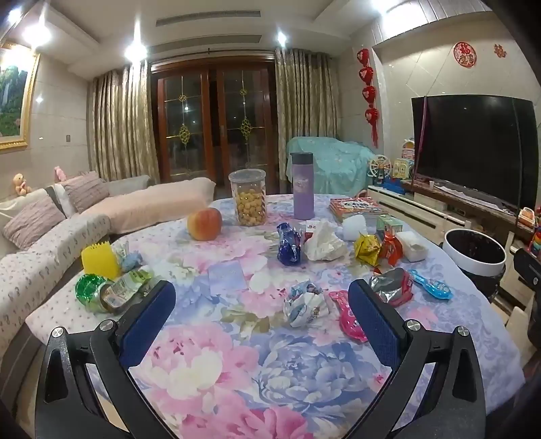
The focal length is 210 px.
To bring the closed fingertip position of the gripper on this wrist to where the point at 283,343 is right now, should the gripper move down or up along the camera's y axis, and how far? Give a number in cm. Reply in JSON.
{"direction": "down", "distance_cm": 11.1}

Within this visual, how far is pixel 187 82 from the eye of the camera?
2321 millimetres

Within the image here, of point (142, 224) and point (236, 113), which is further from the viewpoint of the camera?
point (236, 113)

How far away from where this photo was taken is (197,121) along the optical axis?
2.557m

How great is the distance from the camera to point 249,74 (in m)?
2.450

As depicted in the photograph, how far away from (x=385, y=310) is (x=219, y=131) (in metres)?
2.965

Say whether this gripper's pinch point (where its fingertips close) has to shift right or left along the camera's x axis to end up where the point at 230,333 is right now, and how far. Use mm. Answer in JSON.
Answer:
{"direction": "left", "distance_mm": 39}

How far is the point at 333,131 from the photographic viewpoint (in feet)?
9.074

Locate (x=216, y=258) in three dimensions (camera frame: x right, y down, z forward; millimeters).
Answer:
(-91, 75, 423)

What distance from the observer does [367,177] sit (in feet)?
6.393

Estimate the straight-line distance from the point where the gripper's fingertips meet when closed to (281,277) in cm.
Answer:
23.0

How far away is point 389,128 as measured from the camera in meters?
1.810

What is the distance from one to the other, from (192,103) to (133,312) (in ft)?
9.988

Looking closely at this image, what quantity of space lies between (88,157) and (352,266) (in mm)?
3383

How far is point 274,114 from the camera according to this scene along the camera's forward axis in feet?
8.915

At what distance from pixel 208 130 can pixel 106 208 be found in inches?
67.98

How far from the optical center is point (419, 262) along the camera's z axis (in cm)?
32.4

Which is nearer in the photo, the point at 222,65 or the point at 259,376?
the point at 259,376

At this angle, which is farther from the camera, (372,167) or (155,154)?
(155,154)

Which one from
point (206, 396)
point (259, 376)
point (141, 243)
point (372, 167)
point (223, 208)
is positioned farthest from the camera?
point (372, 167)

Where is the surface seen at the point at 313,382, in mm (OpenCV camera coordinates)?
(54, 164, 162)

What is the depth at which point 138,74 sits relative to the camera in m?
1.920

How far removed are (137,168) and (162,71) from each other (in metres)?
1.441

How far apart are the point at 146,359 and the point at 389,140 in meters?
2.512

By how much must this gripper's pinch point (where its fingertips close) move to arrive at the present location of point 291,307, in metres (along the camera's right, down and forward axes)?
(0.038, 0.068, 0.105)

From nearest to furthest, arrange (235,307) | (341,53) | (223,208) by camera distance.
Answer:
(235,307) < (223,208) < (341,53)

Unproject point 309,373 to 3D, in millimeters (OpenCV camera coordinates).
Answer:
(52, 160, 173)
